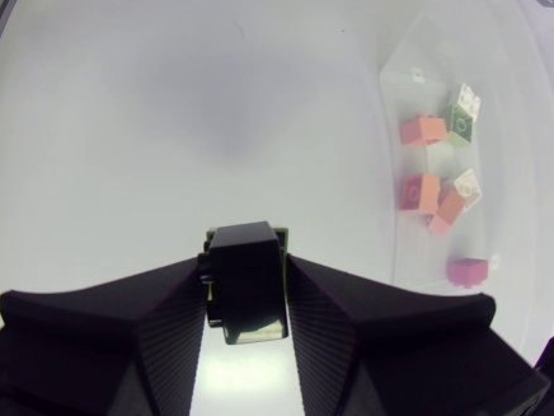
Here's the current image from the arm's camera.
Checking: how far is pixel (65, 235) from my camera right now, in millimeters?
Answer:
203
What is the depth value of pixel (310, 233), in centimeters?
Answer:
23.5
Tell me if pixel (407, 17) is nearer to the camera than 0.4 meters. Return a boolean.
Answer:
true
